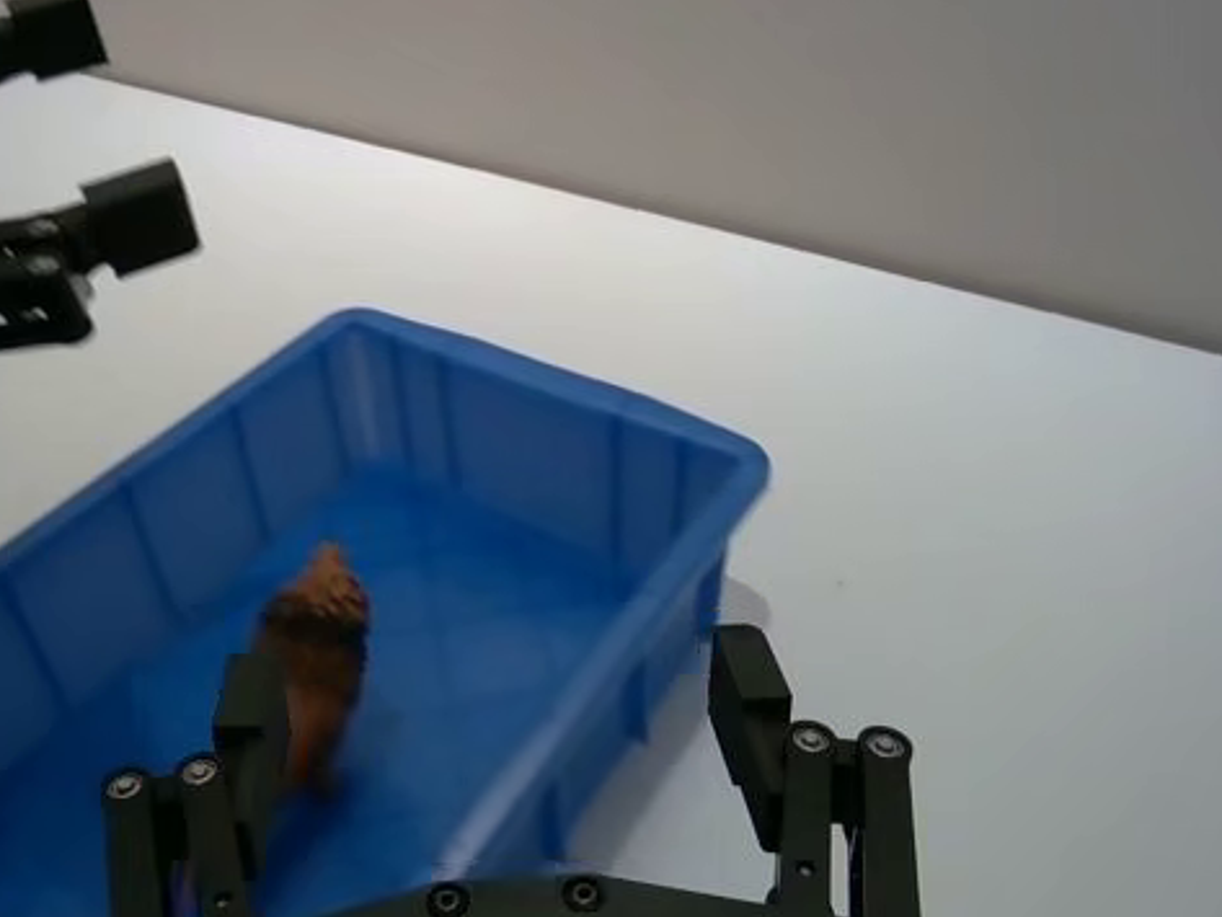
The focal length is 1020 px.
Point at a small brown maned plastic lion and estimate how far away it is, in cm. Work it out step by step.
Location: (324, 652)
Endpoints: (300, 787), (317, 550)
Size in the image = sqrt((317 - 300)^2 + (787 - 550)^2) = 238 px
Physical size: about 7.3 cm
Distance = focal length * physical size / size in the image = 1020 * 7.3 / 238 = 31.3 cm
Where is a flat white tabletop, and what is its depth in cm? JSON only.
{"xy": [990, 486], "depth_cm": 39.6}
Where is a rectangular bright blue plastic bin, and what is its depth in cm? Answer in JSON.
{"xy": [538, 404], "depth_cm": 35.7}
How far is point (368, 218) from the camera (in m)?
0.615
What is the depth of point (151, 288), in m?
0.570
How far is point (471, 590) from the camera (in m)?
0.372
